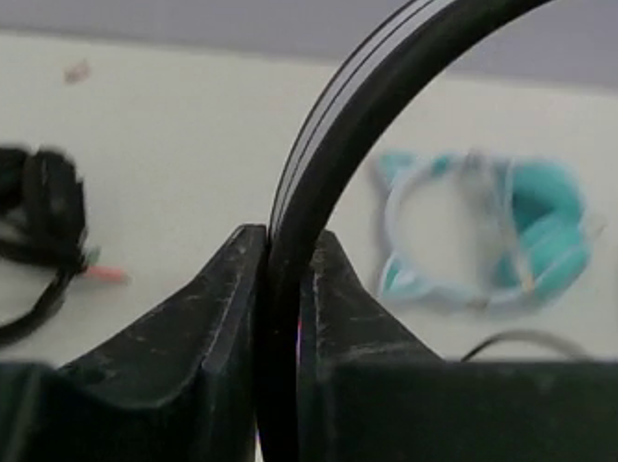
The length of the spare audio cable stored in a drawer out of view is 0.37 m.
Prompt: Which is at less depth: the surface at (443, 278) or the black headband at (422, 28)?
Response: The black headband at (422, 28).

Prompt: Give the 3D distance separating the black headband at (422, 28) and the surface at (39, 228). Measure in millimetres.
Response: I'd say 530 mm.

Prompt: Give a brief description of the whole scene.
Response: A dark gripper holds a curved black band with pale stripes above a light surface. Behind it, out of focus, are a teal and white headset with pointed ear shapes on the right and a bundle of black items on the left. A greyish-purple strip runs along the top of the view.

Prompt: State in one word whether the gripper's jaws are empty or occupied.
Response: Occupied

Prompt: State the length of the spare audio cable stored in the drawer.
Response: 0.37 m

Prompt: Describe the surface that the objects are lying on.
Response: The objects are lying on a plain, off-white flat surface.

